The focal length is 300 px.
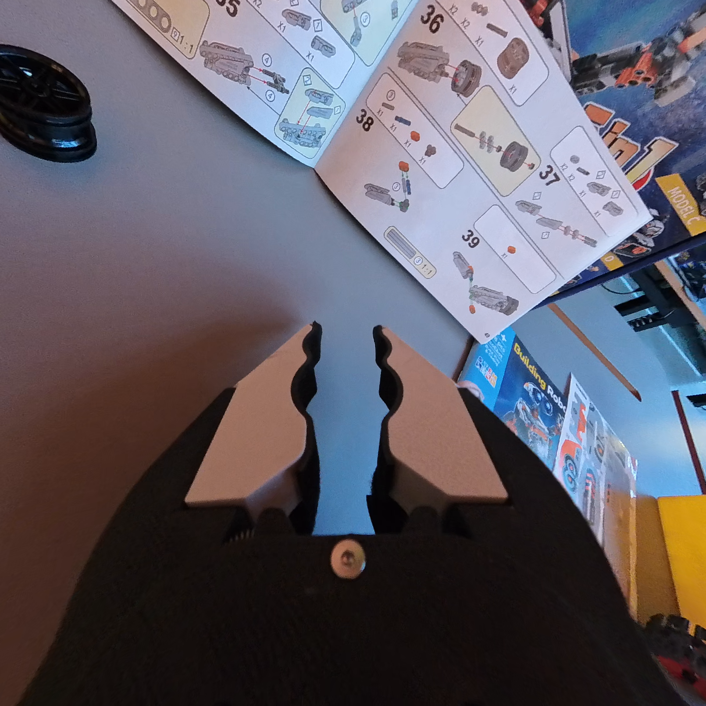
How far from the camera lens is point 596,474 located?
0.903 ft

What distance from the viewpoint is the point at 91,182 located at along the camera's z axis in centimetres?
12.5

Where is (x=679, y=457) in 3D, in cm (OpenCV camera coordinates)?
(47.2, 15.1, 42.8)

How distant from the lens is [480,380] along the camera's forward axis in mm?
221

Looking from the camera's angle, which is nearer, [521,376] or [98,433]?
[98,433]

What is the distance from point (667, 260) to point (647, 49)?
1.836 meters

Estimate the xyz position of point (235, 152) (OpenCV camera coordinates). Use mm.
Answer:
(-68, -116, 172)

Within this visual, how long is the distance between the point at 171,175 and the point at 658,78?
244 millimetres

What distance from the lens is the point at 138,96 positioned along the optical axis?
15.0cm

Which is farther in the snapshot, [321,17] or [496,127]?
[496,127]

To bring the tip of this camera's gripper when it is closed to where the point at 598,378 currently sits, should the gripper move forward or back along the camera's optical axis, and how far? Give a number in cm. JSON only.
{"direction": "forward", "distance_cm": 20.9}

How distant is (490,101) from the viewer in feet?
0.530

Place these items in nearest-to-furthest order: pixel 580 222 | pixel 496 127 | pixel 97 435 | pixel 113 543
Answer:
1. pixel 113 543
2. pixel 97 435
3. pixel 496 127
4. pixel 580 222

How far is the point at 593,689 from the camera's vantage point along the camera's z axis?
0.038m

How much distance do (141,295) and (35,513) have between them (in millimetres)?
79

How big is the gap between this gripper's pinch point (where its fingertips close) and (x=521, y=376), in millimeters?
185

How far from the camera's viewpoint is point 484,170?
17.9 centimetres

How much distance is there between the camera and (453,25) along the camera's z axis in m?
0.150

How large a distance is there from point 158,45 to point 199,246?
0.129m

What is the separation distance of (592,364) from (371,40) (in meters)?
0.396

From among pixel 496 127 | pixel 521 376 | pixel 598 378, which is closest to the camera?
pixel 496 127

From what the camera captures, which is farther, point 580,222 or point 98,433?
point 580,222

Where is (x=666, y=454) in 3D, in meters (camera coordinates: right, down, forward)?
(0.427, 0.138, 0.403)

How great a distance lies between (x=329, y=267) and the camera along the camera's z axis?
0.601ft

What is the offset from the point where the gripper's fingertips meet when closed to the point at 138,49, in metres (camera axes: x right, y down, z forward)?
(-0.113, -0.149, 0.006)

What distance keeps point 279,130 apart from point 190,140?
0.165 feet

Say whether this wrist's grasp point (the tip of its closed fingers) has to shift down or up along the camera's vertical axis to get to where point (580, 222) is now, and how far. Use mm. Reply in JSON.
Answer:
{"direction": "up", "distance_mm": 70}
